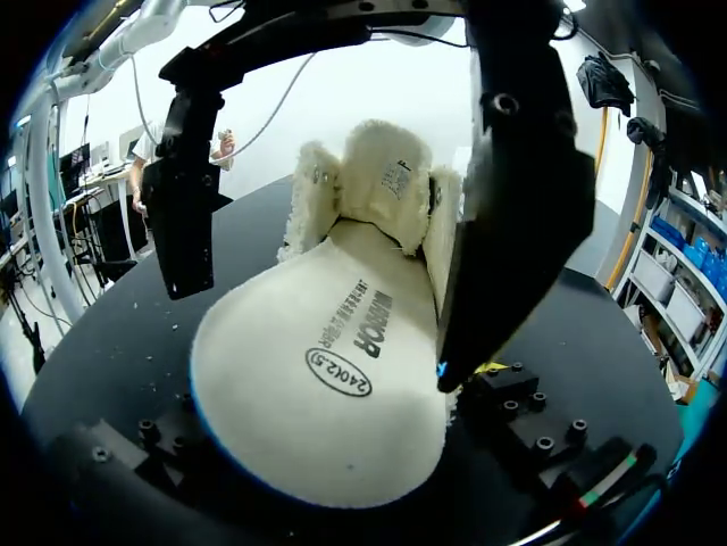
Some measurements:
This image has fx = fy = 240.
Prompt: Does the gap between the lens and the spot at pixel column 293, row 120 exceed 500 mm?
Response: Yes

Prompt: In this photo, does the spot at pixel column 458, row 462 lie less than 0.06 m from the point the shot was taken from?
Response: No

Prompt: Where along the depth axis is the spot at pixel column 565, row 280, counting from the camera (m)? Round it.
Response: The depth is 0.27 m.

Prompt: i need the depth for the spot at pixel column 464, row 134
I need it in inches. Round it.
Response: The depth is 45 in.

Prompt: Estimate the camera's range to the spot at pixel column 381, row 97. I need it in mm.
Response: Depth: 1117 mm.

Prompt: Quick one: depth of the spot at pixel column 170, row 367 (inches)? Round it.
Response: Looks like 4 in.

